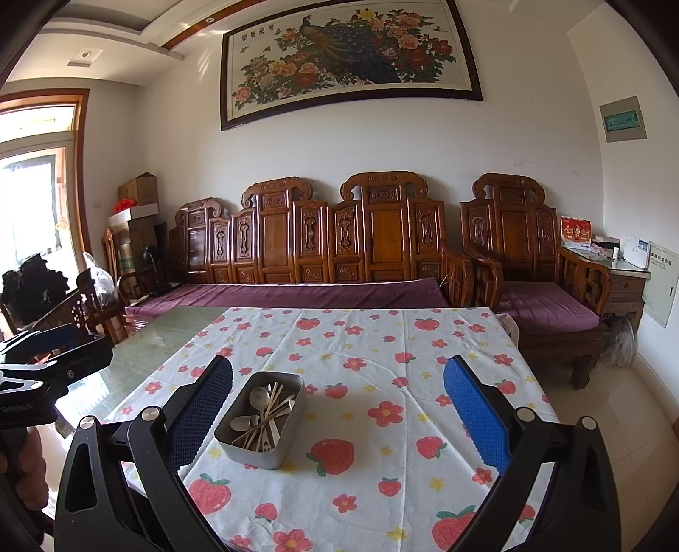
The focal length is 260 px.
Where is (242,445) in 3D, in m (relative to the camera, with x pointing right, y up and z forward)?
(-0.176, -0.293, 0.396)

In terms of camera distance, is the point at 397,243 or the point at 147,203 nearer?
the point at 397,243

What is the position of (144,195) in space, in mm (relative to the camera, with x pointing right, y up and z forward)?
(-1679, 788, 1701)

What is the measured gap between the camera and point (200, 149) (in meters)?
1.645

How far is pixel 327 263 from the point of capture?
158.4 cm

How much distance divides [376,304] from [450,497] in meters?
0.973

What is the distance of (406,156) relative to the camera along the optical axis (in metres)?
1.397

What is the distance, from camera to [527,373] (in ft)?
1.577

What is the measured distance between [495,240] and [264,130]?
64.96 inches

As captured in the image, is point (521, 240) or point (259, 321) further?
point (521, 240)

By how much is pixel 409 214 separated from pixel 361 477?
4.498ft

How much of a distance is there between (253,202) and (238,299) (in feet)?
2.236

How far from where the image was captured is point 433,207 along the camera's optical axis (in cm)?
140.3

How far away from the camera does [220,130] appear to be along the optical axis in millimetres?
1567

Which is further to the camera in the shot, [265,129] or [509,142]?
[265,129]

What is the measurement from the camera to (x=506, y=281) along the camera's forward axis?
4.258 feet

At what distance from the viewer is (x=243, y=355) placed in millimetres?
693

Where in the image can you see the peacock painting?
(352, 60)
